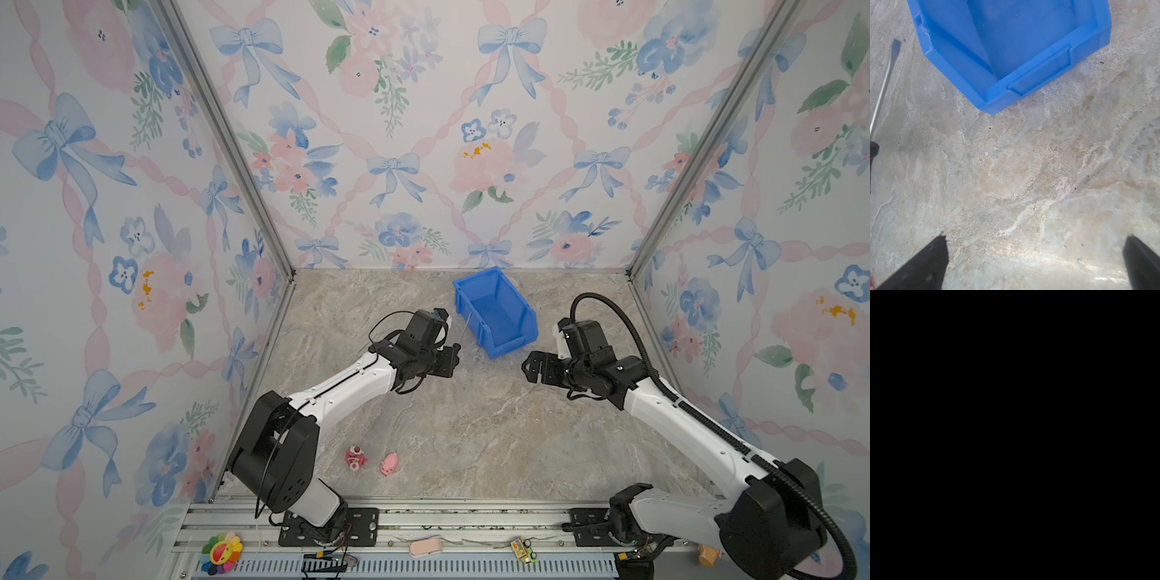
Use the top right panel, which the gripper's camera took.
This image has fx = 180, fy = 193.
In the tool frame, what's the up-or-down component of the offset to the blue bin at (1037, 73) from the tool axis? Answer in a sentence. Measured in the wrist cam image, the blue bin at (1037, 73)'s vertical distance from the end effector's aim line is 6.3 centimetres up.
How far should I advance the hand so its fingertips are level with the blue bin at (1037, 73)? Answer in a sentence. To be level with the blue bin at (1037, 73), the gripper must still advance 13.4 centimetres.
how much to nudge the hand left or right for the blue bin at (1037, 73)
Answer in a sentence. The left/right gap between the gripper fingers and the blue bin at (1037, 73) measures 0.6 centimetres to the left.
